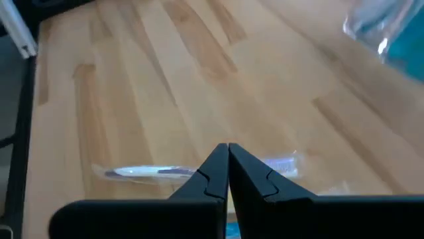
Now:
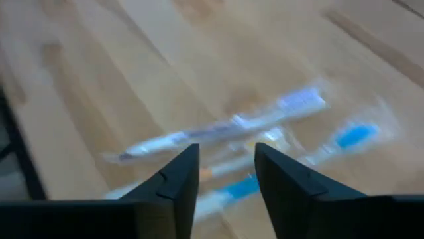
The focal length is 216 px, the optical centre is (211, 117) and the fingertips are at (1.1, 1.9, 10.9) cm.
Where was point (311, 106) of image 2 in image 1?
[286, 173]
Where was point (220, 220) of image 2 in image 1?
out of view
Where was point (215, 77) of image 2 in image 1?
[213, 128]
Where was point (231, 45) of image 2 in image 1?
[234, 107]
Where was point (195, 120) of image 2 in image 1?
[183, 160]
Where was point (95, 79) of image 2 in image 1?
[112, 102]
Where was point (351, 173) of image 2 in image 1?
out of view
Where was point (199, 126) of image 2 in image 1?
[185, 165]
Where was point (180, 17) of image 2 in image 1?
[198, 75]
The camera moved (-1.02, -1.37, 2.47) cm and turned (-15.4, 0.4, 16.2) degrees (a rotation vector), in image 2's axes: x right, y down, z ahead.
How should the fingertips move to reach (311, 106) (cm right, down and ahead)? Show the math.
In image 1: (286, 173)
Lens distortion: small
Corrected for the turn = (286, 173) rotated by (15.4, -0.4, -16.2) degrees = (287, 92)
Disparity in x = 287 − 311 = -24 px
Pixels from centre = 287 − 211 = 76 px
Depth = (focal length × move right − pixels from centre × move ahead) / disparity = (216 × (-1.02) − 76 × 2.47) / (-24) = (-220.32 − 187.72) / (-24) = -408.04 / (-24) = 17.0 cm
Right of the camera = (x − centre x) × depth / focal length = (311 − 211) × 17.0 / 216 = 7.9 cm
Down from the camera = (y − centre y) × depth / focal length = (106 − 117) × 17.0 / 216 = -0.9 cm
Offset = (right, down, depth) − fingertips = (7.9, -0.9, 17.0) − (1.1, 1.9, 10.9) = (6.8, -2.8, 6.1) cm
Would closing now pinch that exact spot? no
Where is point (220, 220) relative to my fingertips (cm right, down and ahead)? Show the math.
In image 1: out of view, so can't triangulate
Depth ≈ 17.5 cm
Right of the camera = (x − centre x) × depth / focal length = (220 − 211) × 17.5 / 216 = 0.7 cm
Down from the camera = (y − centre y) × depth / focal length = (220 − 117) × 17.5 / 216 = 8.3 cm
Offset = (right, down, depth) − fingertips = (0.7, 8.3, 17.5) − (1.1, 1.9, 10.9) = (-0.4, 6.4, 6.6) cm
Would closing now pinch that exact spot? no
